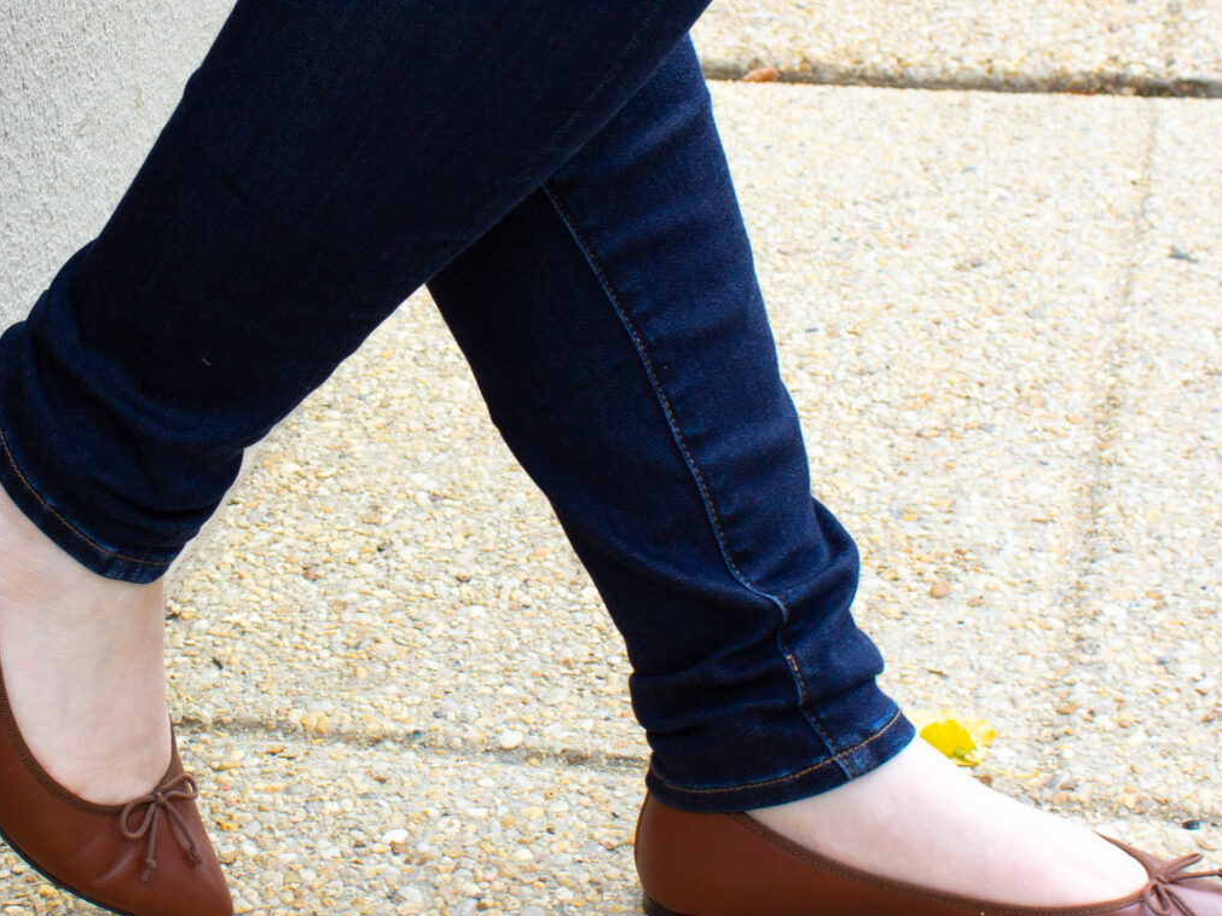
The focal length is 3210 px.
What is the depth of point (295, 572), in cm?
142.7
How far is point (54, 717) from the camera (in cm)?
115.4
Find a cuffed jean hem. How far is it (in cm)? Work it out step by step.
Location: (809, 775)
Endpoints: (670, 806), (914, 725)
Size in pixels = sqrt((914 - 670)^2 + (806 - 725)^2) = 257 px
True size: about 9.3 cm
Depth = focal length * true size / size in pixels = 3210 * 9.3 / 257 = 116.2 cm
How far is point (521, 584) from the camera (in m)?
1.401
